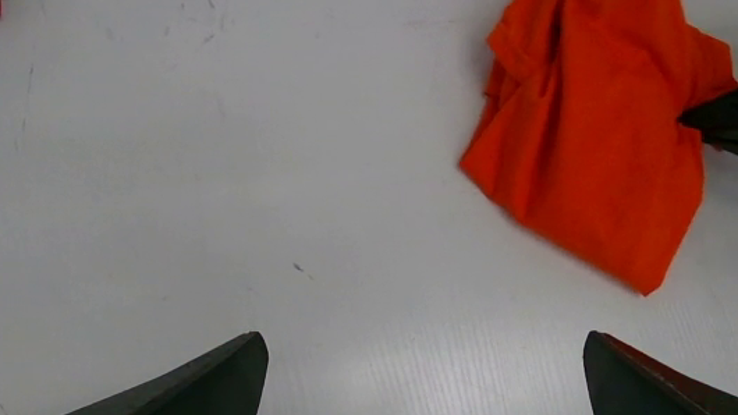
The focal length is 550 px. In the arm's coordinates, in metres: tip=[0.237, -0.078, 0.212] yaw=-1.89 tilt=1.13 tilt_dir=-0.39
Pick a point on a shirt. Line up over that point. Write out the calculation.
Shirt: at (593, 120)
Where the gripper would land: (377, 382)
Offset right in the image ≈ 0.133 m
Offset up in the image ≈ 0.167 m
Image right, in the arm's axes = (cos(yaw), sin(yaw)) = (cos(-1.89), sin(-1.89)) = (-0.314, -0.949)
Image up, in the arm's axes = (-sin(yaw), cos(yaw)) = (0.949, -0.314)
Move = offset right × image right + offset up × image up = 0.133 × (-0.314, -0.949) + 0.167 × (0.949, -0.314) = (0.117, -0.179) m
New position = tip + move = (0.237, -0.078) + (0.117, -0.179) = (0.354, -0.257) m
Distance to move = √(0.117² + (-0.179)²) = 0.214 m
Already lined up (within 0.02 m)? 0.214 ≥ 0.02, so no
